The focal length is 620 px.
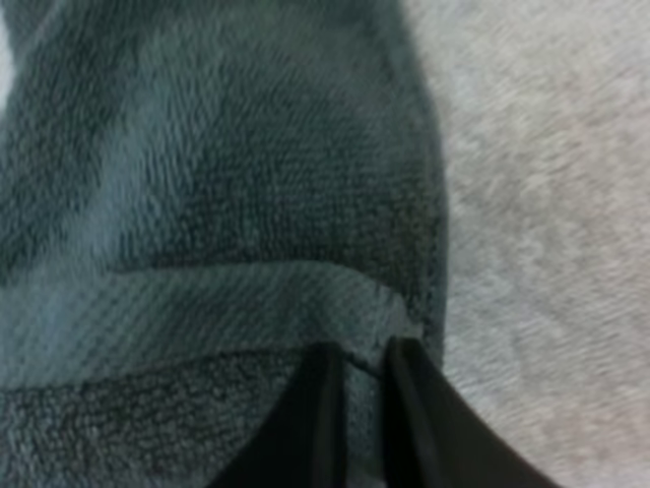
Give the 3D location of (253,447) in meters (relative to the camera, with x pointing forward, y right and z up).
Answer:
(0.083, -0.010, -0.026)

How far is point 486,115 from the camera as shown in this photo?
0.142 meters

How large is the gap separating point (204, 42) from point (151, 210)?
4.6 cm

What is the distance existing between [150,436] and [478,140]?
0.097 meters

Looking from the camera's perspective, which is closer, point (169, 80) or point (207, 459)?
point (207, 459)

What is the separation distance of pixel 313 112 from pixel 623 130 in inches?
2.73

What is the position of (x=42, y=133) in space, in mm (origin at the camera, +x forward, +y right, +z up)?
(148, -69, 28)

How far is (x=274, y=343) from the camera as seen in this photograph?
0.136 meters

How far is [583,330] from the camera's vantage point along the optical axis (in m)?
0.134

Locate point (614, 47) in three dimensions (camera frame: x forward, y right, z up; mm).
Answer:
(135, 61, 45)

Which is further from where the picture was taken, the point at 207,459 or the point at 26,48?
the point at 26,48

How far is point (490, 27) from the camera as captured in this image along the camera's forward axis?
0.471 feet

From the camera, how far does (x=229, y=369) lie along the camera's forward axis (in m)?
0.134

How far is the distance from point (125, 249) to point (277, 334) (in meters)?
0.039

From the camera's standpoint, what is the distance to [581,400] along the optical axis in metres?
0.134

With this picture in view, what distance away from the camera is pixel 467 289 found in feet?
0.466

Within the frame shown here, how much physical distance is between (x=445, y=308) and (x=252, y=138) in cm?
6.1

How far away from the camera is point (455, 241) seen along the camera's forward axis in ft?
0.473

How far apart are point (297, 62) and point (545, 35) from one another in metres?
0.058

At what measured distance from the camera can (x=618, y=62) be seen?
0.442ft
